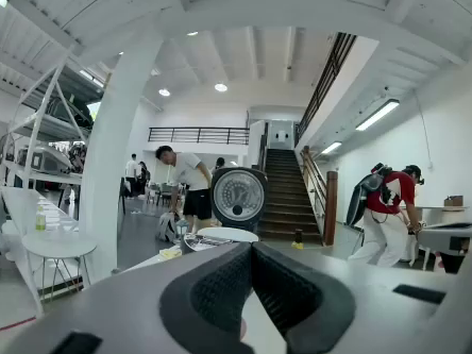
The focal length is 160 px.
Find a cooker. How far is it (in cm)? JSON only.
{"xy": [236, 202], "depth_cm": 71.7}
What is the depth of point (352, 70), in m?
1.78
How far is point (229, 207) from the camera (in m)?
0.72
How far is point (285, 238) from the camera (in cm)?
260.5
